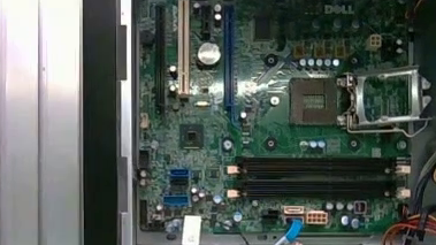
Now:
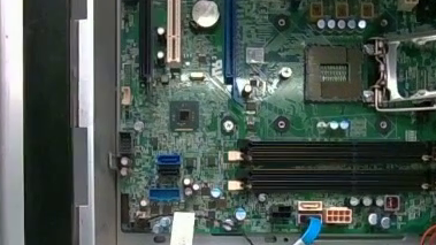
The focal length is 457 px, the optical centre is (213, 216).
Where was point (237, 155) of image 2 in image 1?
[235, 169]
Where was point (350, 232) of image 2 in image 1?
[326, 231]
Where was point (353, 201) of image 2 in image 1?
[329, 206]
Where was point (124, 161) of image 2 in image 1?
[143, 174]
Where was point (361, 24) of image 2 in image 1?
[335, 62]
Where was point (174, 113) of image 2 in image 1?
[183, 134]
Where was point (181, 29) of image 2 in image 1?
[189, 66]
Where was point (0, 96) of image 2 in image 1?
[39, 117]
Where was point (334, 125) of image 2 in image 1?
[313, 144]
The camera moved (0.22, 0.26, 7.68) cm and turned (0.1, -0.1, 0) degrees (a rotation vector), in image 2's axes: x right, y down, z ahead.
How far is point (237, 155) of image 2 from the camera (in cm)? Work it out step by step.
Same point in image 1: (235, 169)
Lens distortion: small
Corrected for the turn = (235, 169) rotated by (-0.1, 0.1, 0) degrees = (236, 170)
Disparity in y = 170 - 155 = 15 px
Pixels from centre = 170 - 216 = -46 px
Depth = (focal length · move down - pixels from centre · move ahead) / disparity = (457 · 0.26 - (-46) · 7.68) / 15 = (118.82 - (-353.28)) / 15 = 472.1 / 15 = 31.5 cm
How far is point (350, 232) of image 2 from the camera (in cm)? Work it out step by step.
Same point in image 1: (326, 231)
Lens distortion: small
Corrected for the turn = (326, 231) rotated by (-0.1, 0.1, 0) degrees = (327, 232)
Disparity in x = 327 - 350 = -23 px
Pixels from centre = 327 - 213 = 114 px
Depth = (focal length · move right - pixels from centre · move ahead) / disparity = (457 · 0.22 - 114 · 7.68) / (-23) = (100.54 - 875.52) / (-23) = -774.98 / (-23) = 33.7 cm
